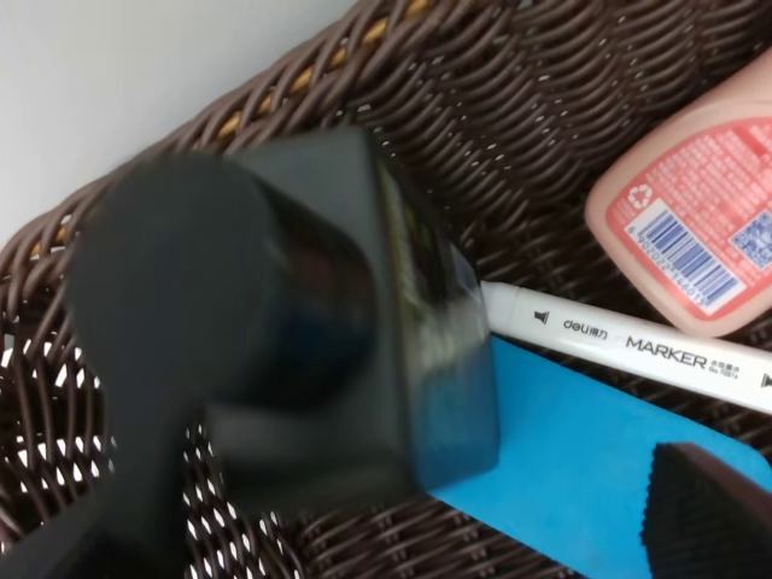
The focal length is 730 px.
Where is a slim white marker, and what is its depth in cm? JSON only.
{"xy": [627, 348], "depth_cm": 20.6}
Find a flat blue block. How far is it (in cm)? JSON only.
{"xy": [579, 463], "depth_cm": 20.5}
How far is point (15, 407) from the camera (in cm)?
19.7
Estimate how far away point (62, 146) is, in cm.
23.5
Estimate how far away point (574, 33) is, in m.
0.180
